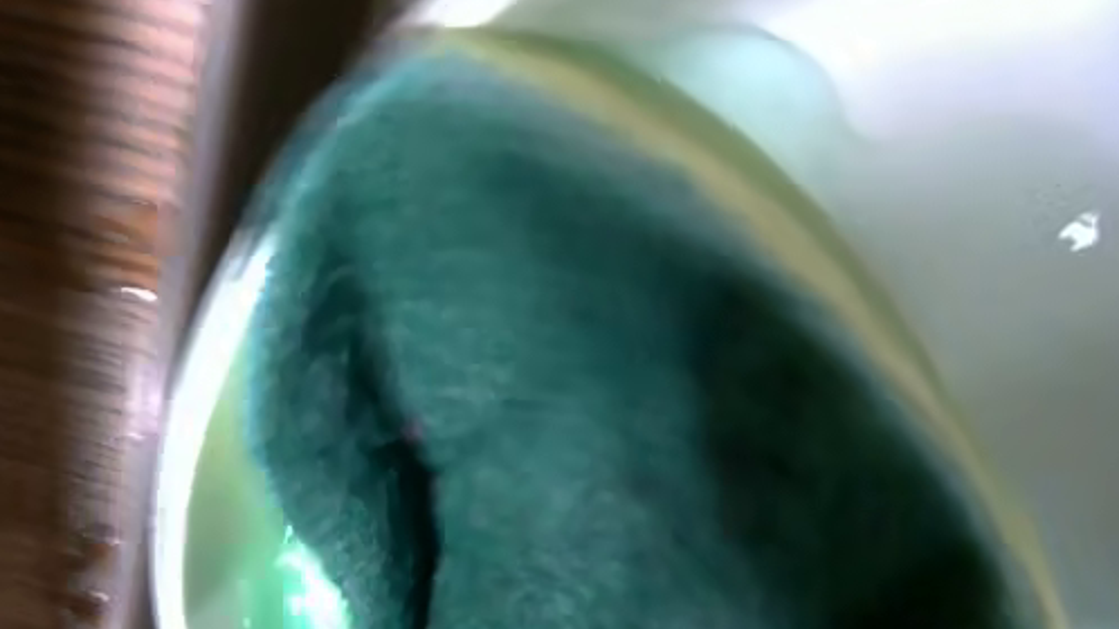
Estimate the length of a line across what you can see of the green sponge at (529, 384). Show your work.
Real size ≈ 8.1 cm
Endpoints: (249, 400), (926, 362)
Size in pixels = √((926 - 249)² + (400 - 362)²) = 678 px
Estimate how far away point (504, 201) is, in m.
0.075
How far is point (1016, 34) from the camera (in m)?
0.069
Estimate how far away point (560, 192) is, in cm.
7.5
